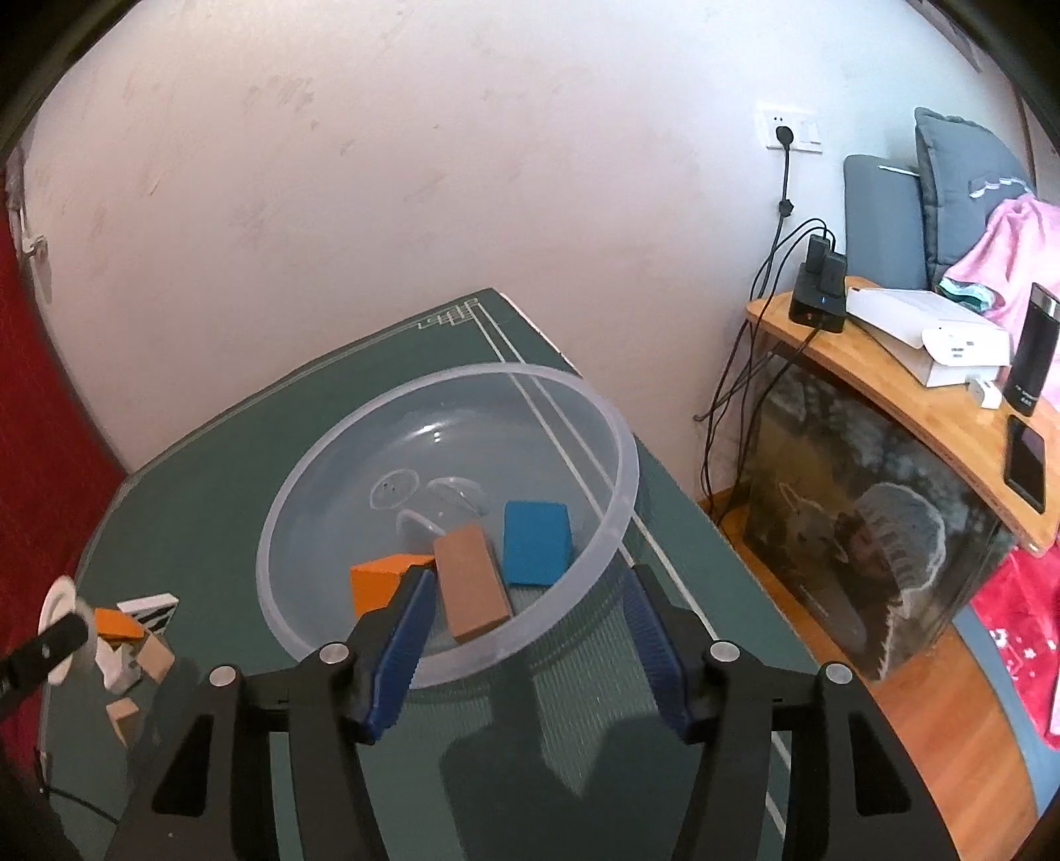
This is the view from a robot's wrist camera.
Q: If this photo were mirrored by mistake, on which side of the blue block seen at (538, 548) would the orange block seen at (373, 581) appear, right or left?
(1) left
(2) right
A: 2
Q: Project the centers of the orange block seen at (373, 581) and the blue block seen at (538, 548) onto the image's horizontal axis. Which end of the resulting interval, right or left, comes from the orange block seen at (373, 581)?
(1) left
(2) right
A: 1
